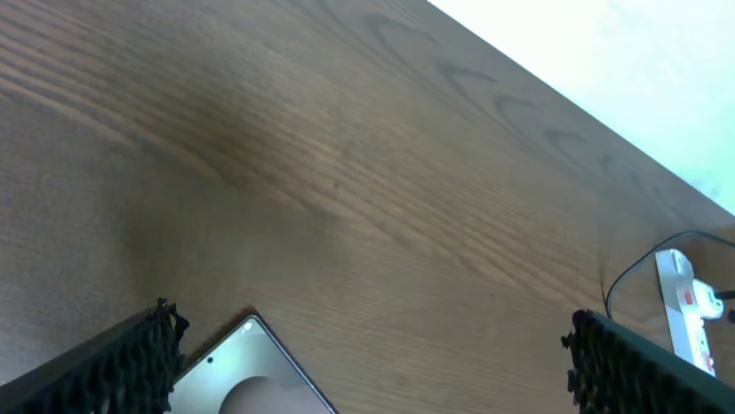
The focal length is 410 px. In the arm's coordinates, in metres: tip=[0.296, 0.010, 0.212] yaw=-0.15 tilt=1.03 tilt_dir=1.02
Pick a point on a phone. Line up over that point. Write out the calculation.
Phone: at (248, 378)
Going straight down, the gripper lands at: (195, 365)
Error right in the image ≈ 0.035 m
Error up in the image ≈ -0.007 m
Image right, in the arm's axes = (cos(yaw), sin(yaw)) = (cos(-0.15), sin(-0.15)) = (0.989, -0.149)
Image up, in the arm's axes = (-sin(yaw), cos(yaw)) = (0.149, 0.989)
Move = error right * image right + error up * image up = 0.035 * (0.989, -0.149) + (-0.007) * (0.149, 0.989) = (0.034, -0.012) m
Target = tip + move = (0.296, 0.010) + (0.034, -0.012) = (0.330, -0.002) m
Distance to move = sqrt(0.034^2 + (-0.012)^2) = 0.036 m
Lined up to begin with (within 0.02 m)? 0.036 >= 0.02, so no
